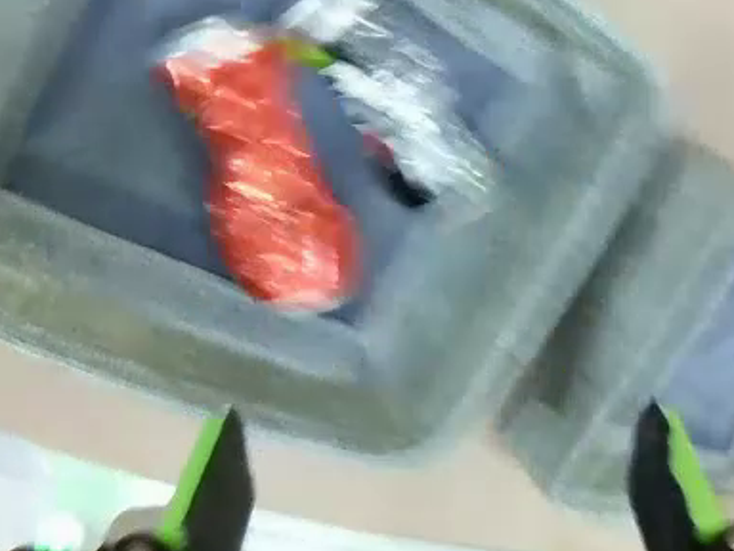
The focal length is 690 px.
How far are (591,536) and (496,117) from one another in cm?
35.5

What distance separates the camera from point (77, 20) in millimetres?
275

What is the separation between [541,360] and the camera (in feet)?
1.32

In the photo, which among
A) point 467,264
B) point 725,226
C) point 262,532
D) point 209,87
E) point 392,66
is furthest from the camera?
point 262,532

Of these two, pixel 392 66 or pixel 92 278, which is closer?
pixel 392 66

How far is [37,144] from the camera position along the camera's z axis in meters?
0.29

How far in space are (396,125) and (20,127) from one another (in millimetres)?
173

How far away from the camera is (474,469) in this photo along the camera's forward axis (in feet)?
1.45

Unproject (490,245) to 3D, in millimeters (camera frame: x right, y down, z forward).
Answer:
(63, -15, 351)

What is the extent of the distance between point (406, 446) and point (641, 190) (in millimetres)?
193

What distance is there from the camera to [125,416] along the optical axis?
36.3cm

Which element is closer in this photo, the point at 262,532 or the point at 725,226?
the point at 725,226

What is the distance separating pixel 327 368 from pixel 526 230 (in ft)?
0.42

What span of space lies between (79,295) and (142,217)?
49 millimetres

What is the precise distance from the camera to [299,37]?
0.887 ft

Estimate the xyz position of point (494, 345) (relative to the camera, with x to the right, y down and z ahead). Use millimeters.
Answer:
(58, 32, 315)

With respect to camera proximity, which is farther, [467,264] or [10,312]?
[467,264]

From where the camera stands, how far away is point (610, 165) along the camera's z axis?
0.951 feet

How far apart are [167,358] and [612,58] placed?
9.42 inches

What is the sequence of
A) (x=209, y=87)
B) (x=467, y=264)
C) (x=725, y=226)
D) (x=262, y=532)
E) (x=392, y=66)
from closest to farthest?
(x=209, y=87) → (x=392, y=66) → (x=725, y=226) → (x=467, y=264) → (x=262, y=532)

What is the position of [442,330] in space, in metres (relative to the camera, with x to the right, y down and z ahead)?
(0.039, 0.029, 0.360)

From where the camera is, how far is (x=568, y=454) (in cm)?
35.3

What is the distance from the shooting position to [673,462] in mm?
111
